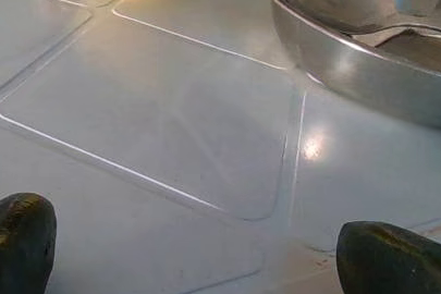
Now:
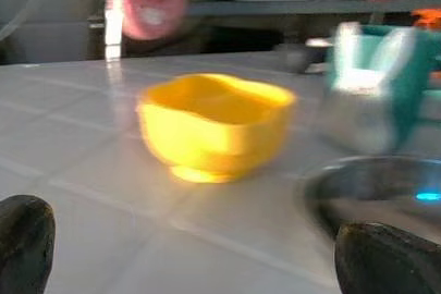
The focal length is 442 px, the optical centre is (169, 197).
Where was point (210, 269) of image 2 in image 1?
[154, 51]
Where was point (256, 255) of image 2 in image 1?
[201, 42]
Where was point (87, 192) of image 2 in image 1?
out of view
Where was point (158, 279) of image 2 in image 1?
[98, 56]
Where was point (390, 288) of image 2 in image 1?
on the gripper
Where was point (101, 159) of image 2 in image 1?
out of view
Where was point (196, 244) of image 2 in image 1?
[136, 31]
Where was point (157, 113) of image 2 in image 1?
out of view
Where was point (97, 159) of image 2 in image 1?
out of view
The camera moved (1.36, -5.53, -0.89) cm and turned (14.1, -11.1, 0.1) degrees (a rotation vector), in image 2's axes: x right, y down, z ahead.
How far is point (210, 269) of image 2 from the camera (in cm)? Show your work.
Match in image 1: (154, 51)
Lens distortion: small
Without the rotation = (154, 51) rotated by (-14.1, 11.1, -0.1) degrees = (239, 164)
Disparity in y = 164 − 269 = -105 px
Pixels from centre = 164 − 197 = -33 px
Depth = (focal length × move down − pixels from centre × move ahead) / disparity = (442 × (-5.53) − (-33) × (-0.89)) / (-105) = (-2444.26 − 29.37) / (-105) = -2473.63 / (-105) = 23.6 cm
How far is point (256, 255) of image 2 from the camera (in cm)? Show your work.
Match in image 1: (201, 42)
Lens distortion: small
Without the rotation = (201, 42) rotated by (-14.1, 11.1, -0.1) degrees = (286, 154)
Disparity in y = 154 − 255 = -101 px
Pixels from centre = 154 − 197 = -43 px
Depth = (focal length × move down − pixels from centre × move ahead) / disparity = (442 × (-5.53) − (-43) × (-0.89)) / (-101) = (-2444.26 − 38.27) / (-101) = -2482.53 / (-101) = 24.6 cm
